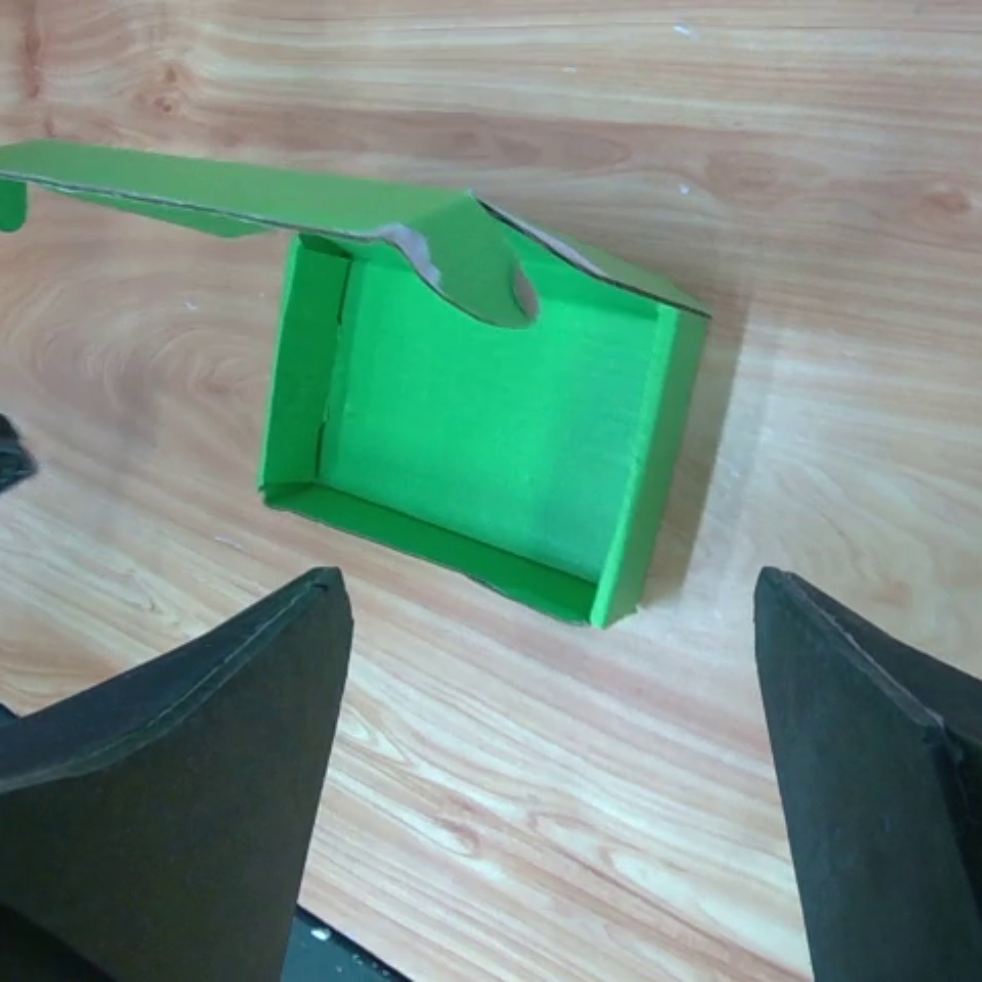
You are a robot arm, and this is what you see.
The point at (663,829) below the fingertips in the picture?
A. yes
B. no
A
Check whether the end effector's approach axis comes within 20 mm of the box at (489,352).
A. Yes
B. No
B
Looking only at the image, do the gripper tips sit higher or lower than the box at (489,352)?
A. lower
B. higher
A
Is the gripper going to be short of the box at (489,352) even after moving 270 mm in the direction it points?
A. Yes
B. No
B
